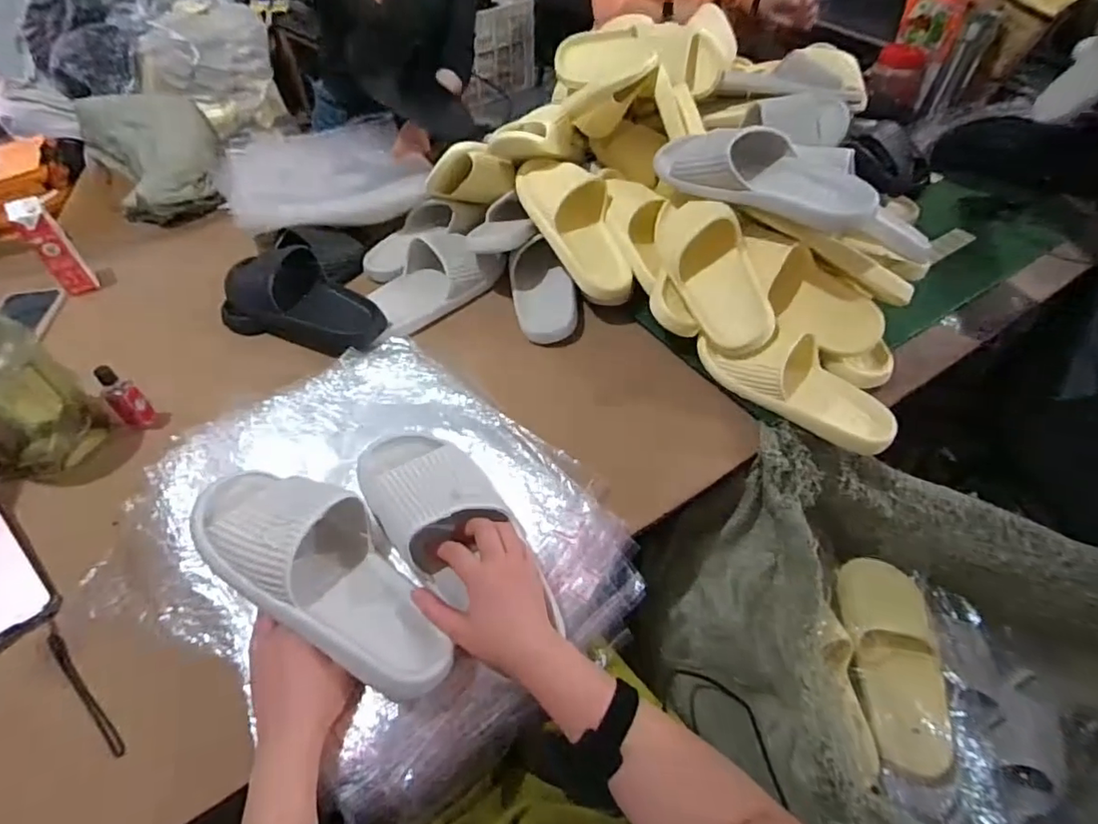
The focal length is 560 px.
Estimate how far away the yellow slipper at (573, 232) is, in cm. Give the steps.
Edge pixels: (532, 160), (628, 300)
Real span parallel to the image plane ≈ 25.0 cm
Span in the image = √((628 − 532)² + (300 − 160)²) = 170 px
Distance = focal length × real span / span in the image = 560 × 25.0 / 170 = 82.4 cm
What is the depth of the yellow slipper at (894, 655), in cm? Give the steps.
Edge pixels: (873, 558), (925, 780)
Real span parallel to the image plane ≈ 29.6 cm
Span in the image = √((925 − 873)² + (780 − 558)²) = 228 px
Distance = focal length × real span / span in the image = 560 × 29.6 / 228 = 72.7 cm
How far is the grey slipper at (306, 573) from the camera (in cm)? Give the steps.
Edge pixels: (200, 494), (451, 668)
Real span parallel to the image plane ≈ 28.1 cm
Span in the image = √((451 − 200)² + (668 − 494)²) = 305 px
Distance = focal length × real span / span in the image = 560 × 28.1 / 305 = 51.6 cm
